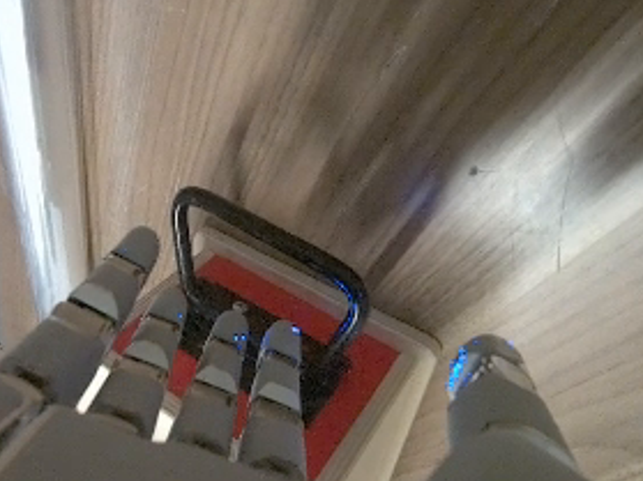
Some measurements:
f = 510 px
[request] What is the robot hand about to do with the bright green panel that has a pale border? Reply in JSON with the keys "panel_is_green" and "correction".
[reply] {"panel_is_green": false, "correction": "The panel with the pale border is red, not green."}
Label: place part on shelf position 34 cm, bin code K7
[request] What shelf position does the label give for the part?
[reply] 34 cm
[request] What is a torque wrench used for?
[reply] It is used to tighten a bolt or nut to a specific torque.
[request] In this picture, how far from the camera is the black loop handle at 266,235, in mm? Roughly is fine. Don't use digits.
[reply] two hundred six millimetres
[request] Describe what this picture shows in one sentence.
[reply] A grey robotic hand is reaching toward a black handle mounted on a red panel with a pale border, against a wood-grain surface.
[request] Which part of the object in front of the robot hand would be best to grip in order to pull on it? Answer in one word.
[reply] Handle
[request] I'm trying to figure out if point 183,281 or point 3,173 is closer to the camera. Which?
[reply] point 183,281
